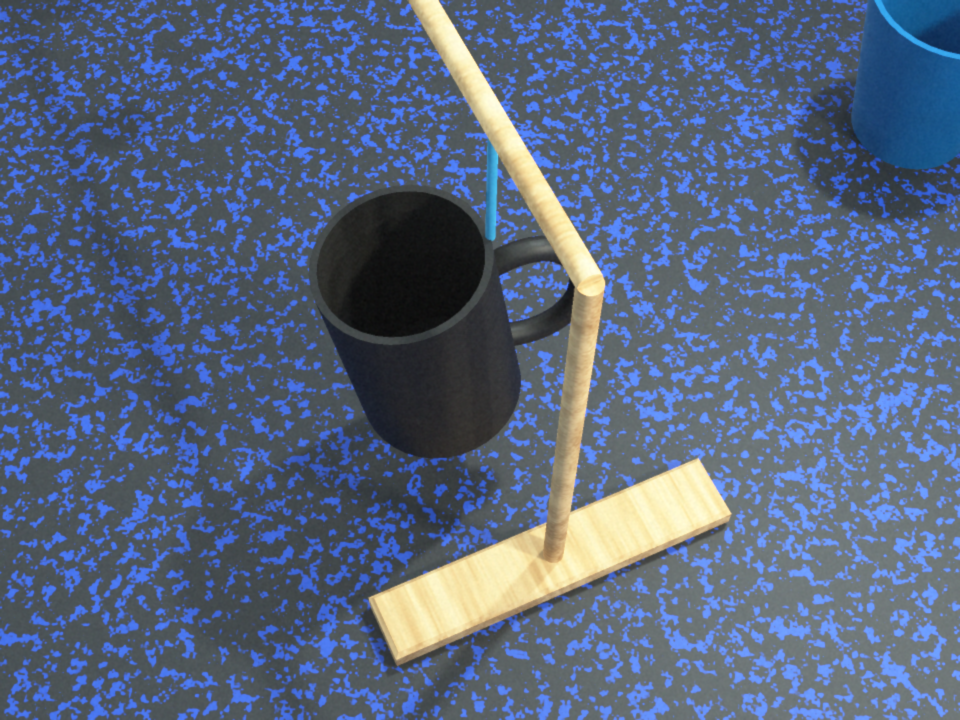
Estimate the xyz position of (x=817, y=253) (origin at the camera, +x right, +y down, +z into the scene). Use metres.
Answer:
(0.167, -0.053, 0.721)

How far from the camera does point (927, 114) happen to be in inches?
27.66

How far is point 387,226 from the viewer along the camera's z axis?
564mm

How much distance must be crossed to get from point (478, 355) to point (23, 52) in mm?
379

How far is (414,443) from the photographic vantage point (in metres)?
0.591

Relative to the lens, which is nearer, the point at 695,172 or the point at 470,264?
the point at 470,264

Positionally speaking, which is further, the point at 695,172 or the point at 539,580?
the point at 695,172

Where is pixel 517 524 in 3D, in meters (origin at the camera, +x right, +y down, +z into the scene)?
(0.017, 0.073, 0.646)

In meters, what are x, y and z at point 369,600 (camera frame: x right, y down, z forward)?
(-0.047, 0.102, 0.618)

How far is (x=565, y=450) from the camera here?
0.532 m

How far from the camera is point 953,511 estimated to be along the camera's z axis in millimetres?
652

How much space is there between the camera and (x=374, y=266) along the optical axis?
0.581 meters

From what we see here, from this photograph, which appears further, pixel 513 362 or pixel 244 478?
pixel 244 478

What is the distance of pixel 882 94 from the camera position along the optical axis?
2.330ft

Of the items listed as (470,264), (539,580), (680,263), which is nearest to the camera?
(470,264)

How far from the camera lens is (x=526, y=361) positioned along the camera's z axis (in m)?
0.689

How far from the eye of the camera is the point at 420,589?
618 mm

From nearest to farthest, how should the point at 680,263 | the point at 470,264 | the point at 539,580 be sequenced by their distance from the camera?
the point at 470,264 < the point at 539,580 < the point at 680,263

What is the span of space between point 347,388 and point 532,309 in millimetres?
98

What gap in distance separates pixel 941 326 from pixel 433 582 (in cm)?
27.9

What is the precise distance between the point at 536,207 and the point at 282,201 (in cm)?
30.5

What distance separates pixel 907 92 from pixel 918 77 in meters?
0.014
